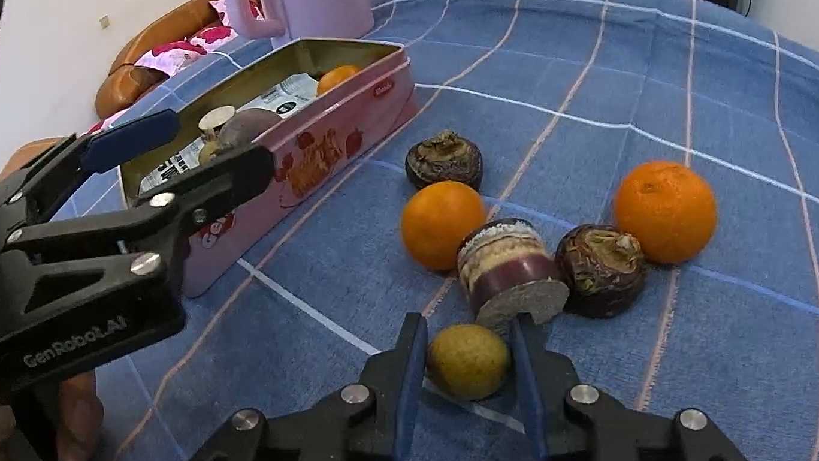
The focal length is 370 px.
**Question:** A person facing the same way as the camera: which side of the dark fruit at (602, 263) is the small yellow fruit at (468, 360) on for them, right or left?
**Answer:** left

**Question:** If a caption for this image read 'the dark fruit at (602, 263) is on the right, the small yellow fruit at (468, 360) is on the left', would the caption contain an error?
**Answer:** no

